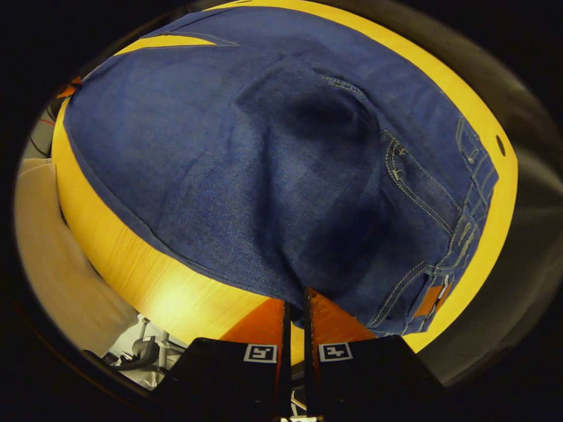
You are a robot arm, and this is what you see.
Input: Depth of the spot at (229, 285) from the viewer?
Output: 12.6 centimeters
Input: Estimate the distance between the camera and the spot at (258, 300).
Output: 13.4 centimeters
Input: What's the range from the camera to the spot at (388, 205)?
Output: 12.4 centimeters
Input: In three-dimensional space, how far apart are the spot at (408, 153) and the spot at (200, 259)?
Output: 18.7 centimeters
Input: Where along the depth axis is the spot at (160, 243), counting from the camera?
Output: 12.4 centimeters
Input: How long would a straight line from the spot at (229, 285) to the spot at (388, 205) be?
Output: 13.7 centimeters
